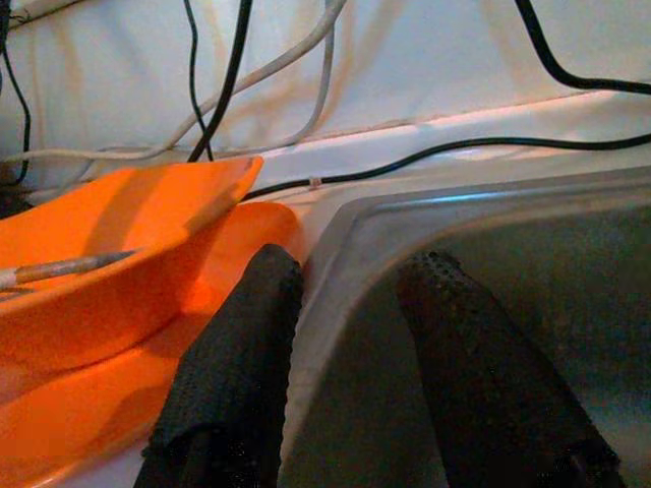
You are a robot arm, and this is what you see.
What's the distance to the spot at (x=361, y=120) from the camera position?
34.7 cm
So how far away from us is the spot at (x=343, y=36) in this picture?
31.2 cm
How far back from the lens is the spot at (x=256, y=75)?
30.5 cm
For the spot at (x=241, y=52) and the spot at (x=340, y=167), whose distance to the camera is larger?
The spot at (x=340, y=167)
